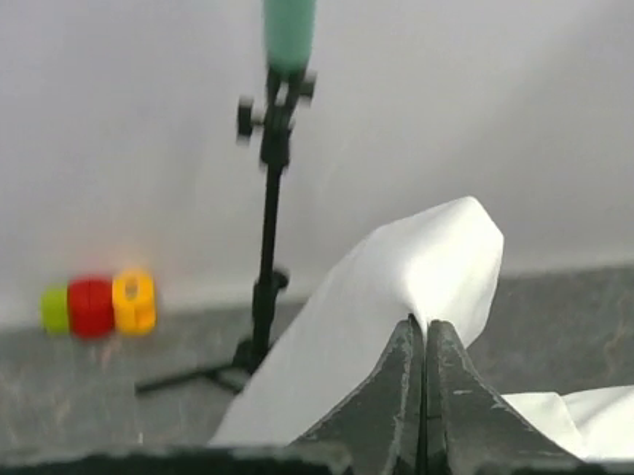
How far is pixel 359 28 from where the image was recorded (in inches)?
23.10

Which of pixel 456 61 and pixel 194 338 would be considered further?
pixel 194 338

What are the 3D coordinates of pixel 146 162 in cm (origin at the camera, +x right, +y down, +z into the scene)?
(-15.4, -6.9, 63.0)

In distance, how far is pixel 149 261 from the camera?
69.9 centimetres

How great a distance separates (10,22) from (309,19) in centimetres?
25.6

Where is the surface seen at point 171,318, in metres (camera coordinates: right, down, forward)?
(-0.147, 0.085, 0.696)

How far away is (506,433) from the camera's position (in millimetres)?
79

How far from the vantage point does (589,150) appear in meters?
0.748

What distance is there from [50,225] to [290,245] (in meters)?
0.234

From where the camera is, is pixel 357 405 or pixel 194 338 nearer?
pixel 357 405

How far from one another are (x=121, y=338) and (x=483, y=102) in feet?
1.457

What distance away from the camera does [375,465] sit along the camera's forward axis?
0.230 feet

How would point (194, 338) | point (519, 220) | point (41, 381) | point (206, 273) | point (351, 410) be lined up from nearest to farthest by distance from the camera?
point (351, 410)
point (41, 381)
point (194, 338)
point (206, 273)
point (519, 220)

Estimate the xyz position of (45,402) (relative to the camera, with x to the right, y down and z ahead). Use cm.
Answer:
(-23.3, 14.7, 60.1)

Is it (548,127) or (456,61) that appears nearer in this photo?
(456,61)

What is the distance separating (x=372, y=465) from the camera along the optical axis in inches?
2.77

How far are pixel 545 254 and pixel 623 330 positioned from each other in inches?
5.87

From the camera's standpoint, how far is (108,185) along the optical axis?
635mm

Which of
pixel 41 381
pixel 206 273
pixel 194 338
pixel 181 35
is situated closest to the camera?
pixel 181 35

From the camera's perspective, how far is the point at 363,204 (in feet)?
2.348

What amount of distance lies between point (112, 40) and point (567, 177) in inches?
20.86

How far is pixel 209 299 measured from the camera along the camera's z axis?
72.6cm

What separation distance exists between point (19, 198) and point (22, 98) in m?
0.100
